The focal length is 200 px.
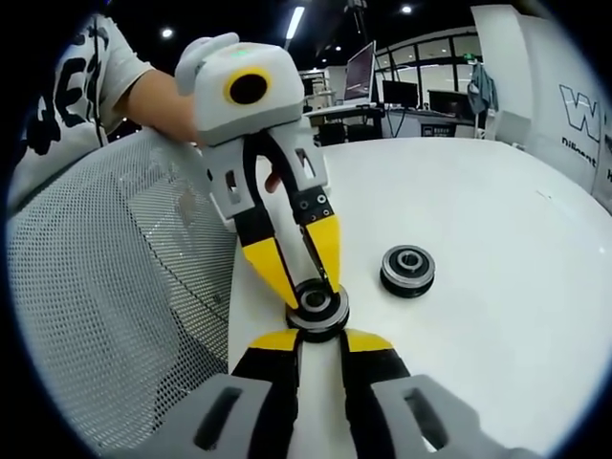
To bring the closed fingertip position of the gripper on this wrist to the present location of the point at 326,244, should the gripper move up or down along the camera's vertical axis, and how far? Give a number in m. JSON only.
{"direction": "up", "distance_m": 0.056}

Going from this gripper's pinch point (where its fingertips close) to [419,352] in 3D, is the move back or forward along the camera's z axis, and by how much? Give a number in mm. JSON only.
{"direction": "back", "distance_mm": 27}

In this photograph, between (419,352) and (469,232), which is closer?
(419,352)

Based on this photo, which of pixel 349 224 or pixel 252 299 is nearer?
pixel 252 299

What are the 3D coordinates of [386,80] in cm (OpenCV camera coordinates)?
(87.4, -187.2, 182.1)

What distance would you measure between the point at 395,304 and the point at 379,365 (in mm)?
72

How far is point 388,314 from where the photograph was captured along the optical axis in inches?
5.00

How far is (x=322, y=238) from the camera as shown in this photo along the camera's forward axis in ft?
0.41

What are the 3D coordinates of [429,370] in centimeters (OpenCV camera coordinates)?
(6.9, 8.1, 8.7)

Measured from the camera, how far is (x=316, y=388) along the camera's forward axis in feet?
0.31

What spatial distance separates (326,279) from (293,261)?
2.55 inches

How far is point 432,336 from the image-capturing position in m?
0.10

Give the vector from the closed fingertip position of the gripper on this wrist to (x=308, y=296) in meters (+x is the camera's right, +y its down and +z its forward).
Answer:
(-0.008, -0.021, 0.003)

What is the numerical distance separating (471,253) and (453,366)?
0.11 meters

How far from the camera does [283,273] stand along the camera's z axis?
0.383 feet

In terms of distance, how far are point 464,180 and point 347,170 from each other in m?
0.22

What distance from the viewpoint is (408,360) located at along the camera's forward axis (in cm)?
9.6

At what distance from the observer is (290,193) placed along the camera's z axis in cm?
13.3

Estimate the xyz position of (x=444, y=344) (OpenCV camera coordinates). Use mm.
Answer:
(83, 71, 97)

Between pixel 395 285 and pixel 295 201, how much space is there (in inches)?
3.50

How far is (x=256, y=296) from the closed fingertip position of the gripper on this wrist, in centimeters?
6.3

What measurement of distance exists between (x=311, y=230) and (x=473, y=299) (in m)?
0.14

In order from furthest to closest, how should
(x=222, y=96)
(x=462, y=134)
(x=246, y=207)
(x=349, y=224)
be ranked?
(x=462, y=134)
(x=349, y=224)
(x=246, y=207)
(x=222, y=96)

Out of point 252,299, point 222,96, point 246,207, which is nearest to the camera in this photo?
point 222,96

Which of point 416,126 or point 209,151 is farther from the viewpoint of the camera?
point 416,126

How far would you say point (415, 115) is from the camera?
155.4cm

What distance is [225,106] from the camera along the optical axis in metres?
0.09
